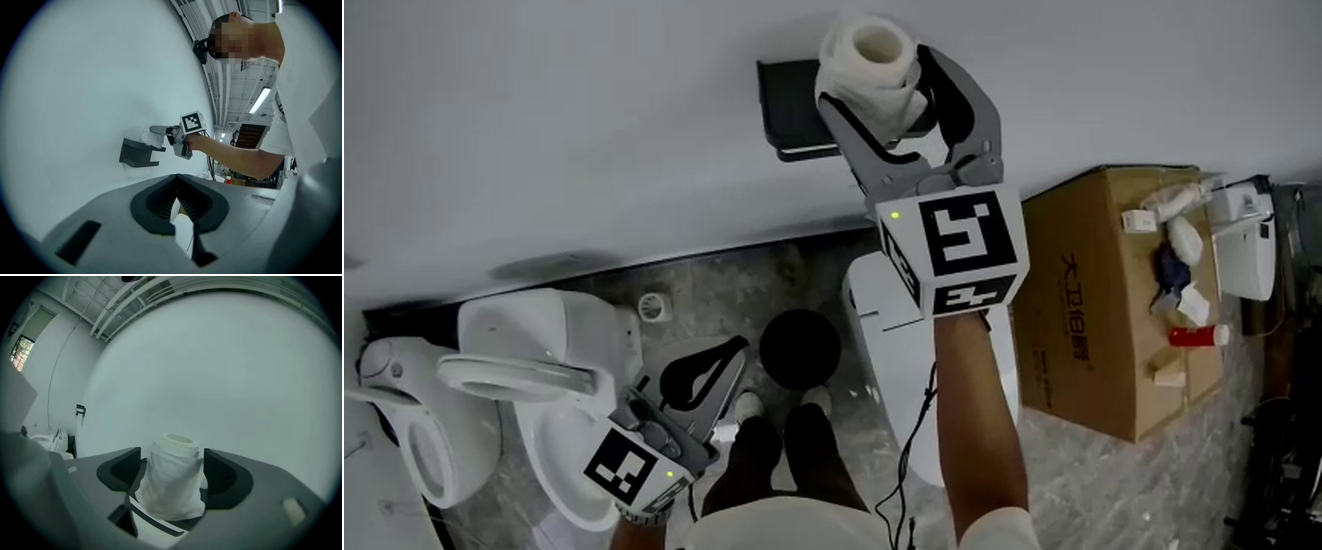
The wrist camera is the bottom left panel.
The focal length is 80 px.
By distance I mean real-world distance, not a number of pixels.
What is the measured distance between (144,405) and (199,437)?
6.56 inches

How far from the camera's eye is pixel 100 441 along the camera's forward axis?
315mm

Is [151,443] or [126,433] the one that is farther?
[126,433]

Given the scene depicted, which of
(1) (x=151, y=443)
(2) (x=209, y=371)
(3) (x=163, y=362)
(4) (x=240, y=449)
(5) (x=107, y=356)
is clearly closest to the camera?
(4) (x=240, y=449)

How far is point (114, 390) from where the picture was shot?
34.0 centimetres

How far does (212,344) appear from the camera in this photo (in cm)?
17.5

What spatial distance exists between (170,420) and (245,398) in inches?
6.41

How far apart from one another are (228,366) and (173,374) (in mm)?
139

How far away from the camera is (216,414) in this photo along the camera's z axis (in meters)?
0.142

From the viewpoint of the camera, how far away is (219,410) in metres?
0.141

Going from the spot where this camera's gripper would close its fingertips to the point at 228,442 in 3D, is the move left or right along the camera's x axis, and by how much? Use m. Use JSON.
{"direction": "right", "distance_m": 0.111}

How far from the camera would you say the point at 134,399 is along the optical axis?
252 mm

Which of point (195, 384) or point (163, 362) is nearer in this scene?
point (195, 384)

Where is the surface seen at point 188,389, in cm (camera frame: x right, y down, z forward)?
(4.0, -5.1, 17.8)

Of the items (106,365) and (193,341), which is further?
(106,365)

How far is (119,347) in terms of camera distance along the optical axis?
1.817 feet

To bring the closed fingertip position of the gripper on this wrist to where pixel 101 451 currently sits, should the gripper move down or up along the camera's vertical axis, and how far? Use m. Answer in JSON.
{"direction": "down", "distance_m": 0.137}

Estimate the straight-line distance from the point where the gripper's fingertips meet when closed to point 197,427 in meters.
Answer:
0.078

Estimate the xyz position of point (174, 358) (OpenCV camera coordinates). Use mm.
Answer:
(10, -160, 218)

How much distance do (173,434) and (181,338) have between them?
31.8 centimetres

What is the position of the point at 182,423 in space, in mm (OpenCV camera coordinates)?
(24, 25, 168)

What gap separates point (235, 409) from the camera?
0.128 metres

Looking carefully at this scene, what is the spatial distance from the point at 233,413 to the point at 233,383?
0.062 metres

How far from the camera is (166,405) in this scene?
19.5 centimetres

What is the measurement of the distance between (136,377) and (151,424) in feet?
0.644

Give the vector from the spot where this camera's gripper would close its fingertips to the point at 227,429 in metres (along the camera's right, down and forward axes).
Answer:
(0.110, -0.020, 0.021)

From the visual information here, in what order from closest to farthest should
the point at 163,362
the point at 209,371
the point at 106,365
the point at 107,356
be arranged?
1. the point at 209,371
2. the point at 163,362
3. the point at 106,365
4. the point at 107,356
